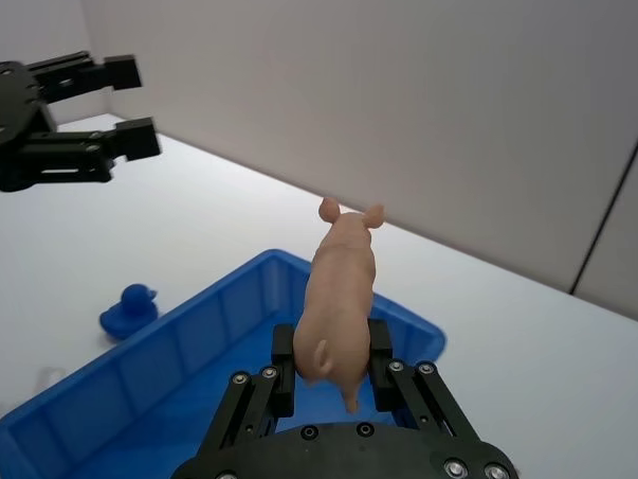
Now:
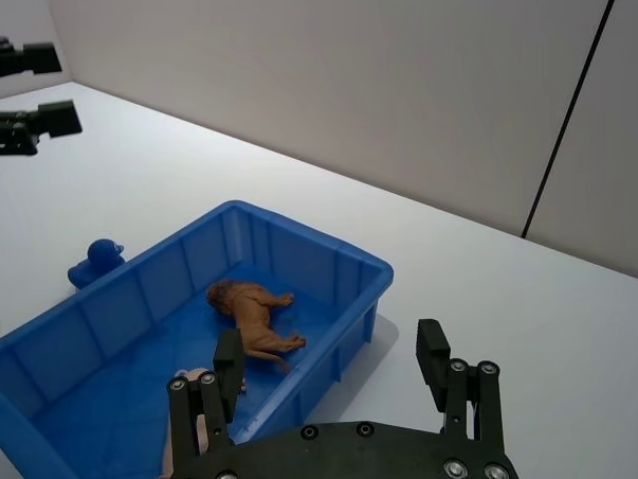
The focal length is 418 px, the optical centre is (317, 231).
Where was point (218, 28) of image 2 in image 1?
[261, 69]
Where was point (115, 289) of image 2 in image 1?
[152, 343]
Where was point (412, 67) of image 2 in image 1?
[460, 116]
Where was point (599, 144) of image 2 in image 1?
out of view
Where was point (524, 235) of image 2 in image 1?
[572, 292]
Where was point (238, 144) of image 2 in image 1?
[274, 183]
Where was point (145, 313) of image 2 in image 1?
[179, 366]
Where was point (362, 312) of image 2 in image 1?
hidden
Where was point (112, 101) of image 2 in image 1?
hidden
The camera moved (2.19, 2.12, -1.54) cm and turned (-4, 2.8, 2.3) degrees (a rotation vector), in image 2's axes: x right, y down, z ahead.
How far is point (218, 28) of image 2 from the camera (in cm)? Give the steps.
Match in image 1: (261, 69)
Lens distortion: small
Corrected for the turn = (261, 69) rotated by (4, -2.8, -2.3) degrees = (231, 36)
Parallax in x = 231 − 218 = 13 px
Pixels from centre = 231 − 317 = -86 px
Depth = (focal length × move right − pixels from centre × move ahead) ÷ parallax = (418 × 2.19 − (-86) × (-1.54)) ÷ 13 = (915.42 − 132.44) ÷ 13 = 782.98 ÷ 13 = 60.2 cm
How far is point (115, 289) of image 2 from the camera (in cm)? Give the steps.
Match in image 1: (152, 343)
Lens distortion: small
Corrected for the turn = (152, 343) rotated by (4, -2.8, -2.3) degrees = (135, 321)
Parallax in y = 321 − 289 = 32 px
Pixels from centre = 321 − 231 = 90 px
Depth = (focal length × move down − pixels from centre × move ahead) ÷ parallax = (418 × 2.12 − 90 × (-1.54)) ÷ 32 = (886.16 − (-138.6)) ÷ 32 = 1024.76 ÷ 32 = 32.0 cm
